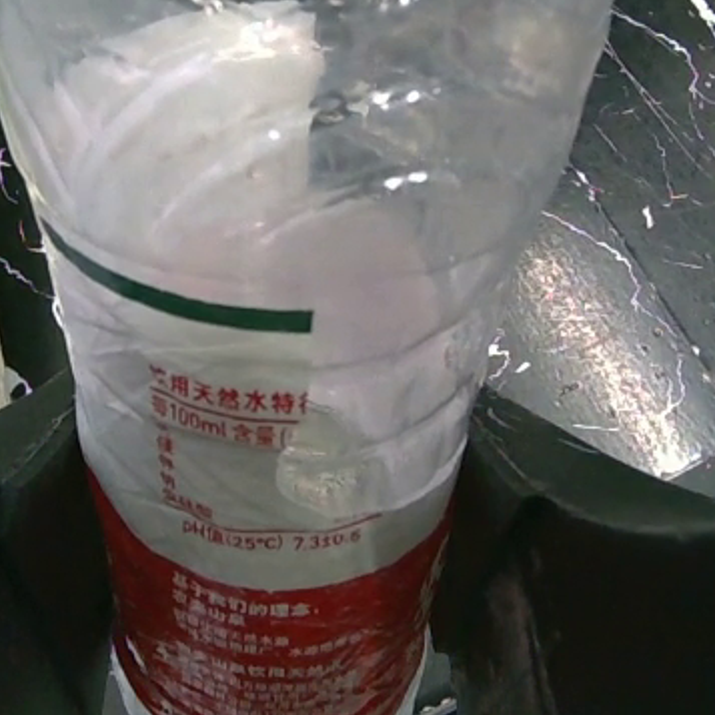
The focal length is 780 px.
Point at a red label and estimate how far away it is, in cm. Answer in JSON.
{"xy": [207, 647], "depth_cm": 8.6}
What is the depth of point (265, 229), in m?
0.061
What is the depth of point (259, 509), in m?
0.074
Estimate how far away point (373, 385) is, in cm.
6.9
